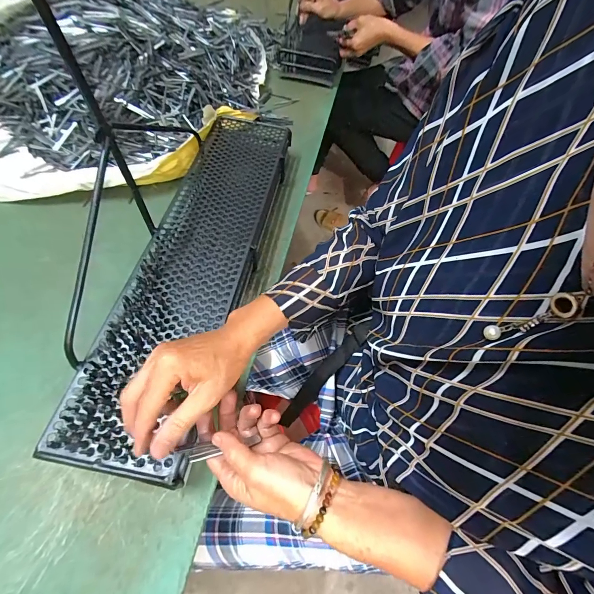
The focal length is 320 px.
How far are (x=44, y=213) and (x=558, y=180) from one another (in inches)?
27.83

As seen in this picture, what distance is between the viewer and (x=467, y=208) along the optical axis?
0.767ft

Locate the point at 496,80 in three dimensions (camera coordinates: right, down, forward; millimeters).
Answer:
(133, -144, 208)

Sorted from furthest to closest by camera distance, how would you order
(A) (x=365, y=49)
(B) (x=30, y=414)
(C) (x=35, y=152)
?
(A) (x=365, y=49) → (C) (x=35, y=152) → (B) (x=30, y=414)

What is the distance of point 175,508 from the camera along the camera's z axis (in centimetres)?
35.8

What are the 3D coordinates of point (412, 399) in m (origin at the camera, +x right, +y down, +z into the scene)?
(0.103, 0.091, 0.284)

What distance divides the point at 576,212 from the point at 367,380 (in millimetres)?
276

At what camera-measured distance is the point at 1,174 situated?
0.562 meters

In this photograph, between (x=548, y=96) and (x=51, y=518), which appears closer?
(x=548, y=96)

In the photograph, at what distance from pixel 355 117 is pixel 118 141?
2.484 ft

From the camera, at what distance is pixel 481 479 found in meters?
0.214

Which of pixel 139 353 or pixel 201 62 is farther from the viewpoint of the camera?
pixel 201 62

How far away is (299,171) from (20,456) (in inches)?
24.73

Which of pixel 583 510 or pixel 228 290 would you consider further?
pixel 228 290

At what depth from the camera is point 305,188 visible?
64.5cm

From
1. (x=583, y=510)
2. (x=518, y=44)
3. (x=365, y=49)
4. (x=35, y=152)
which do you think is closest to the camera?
(x=583, y=510)

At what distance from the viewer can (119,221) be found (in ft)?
1.864

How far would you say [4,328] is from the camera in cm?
46.2

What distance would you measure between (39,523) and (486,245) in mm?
507

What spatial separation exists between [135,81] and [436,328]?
2.572ft

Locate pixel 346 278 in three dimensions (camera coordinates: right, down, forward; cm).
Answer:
(5.7, -2.2, 36.3)

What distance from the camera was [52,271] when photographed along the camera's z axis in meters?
0.508

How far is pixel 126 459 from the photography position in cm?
32.1
